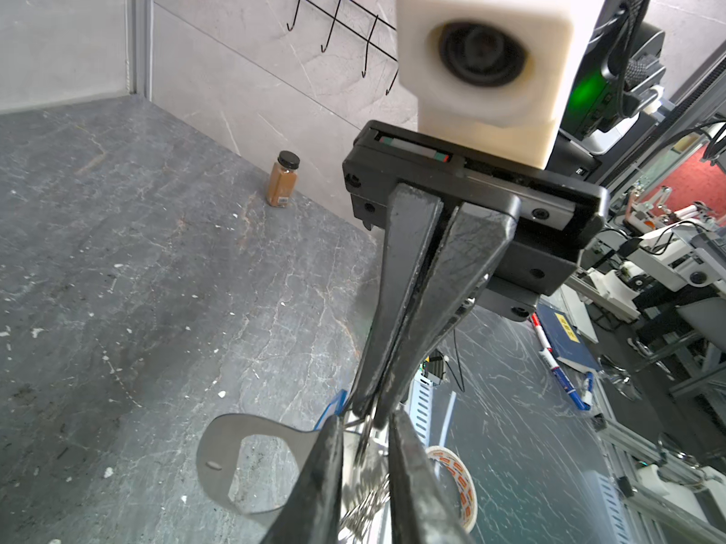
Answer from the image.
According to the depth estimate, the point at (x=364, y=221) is 166 mm from the camera.
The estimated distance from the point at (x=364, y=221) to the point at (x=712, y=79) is 678 mm.
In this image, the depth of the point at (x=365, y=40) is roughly 579 mm.
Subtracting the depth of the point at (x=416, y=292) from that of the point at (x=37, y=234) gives 289 mm.
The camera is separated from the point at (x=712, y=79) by 461 mm.
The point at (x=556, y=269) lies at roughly 123 mm from the camera.
